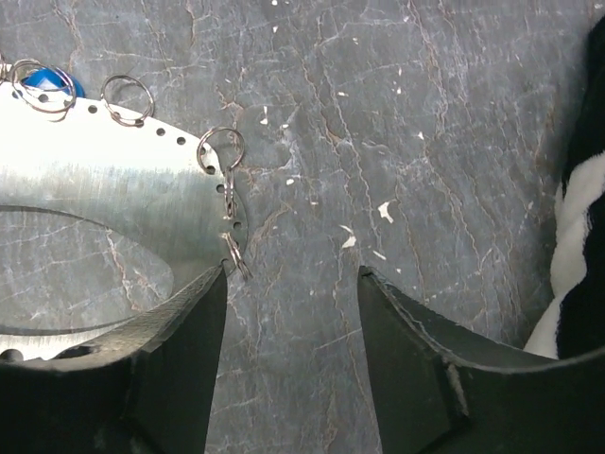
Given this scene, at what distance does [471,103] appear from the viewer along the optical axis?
0.228 m

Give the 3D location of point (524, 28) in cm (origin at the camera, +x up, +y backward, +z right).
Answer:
(11.6, -24.1, 13.0)

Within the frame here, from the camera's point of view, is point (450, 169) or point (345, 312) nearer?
point (345, 312)

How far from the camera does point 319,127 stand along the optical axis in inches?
8.03

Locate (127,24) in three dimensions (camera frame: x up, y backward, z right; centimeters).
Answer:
(9.2, -18.2, -7.9)

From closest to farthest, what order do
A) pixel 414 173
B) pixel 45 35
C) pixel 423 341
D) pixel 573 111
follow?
pixel 423 341 < pixel 45 35 < pixel 414 173 < pixel 573 111

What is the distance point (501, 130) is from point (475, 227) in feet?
0.191

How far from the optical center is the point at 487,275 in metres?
0.224

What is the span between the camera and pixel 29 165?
0.541 ft

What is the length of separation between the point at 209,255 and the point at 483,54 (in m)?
0.188

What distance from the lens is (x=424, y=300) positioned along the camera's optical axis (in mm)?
214

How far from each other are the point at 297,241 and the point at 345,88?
8.2 centimetres

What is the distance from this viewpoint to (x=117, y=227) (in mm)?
176

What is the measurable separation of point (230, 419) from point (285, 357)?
37 mm

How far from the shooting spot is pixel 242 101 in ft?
0.638

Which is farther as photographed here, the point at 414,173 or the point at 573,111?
the point at 573,111

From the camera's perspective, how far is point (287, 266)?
196 millimetres
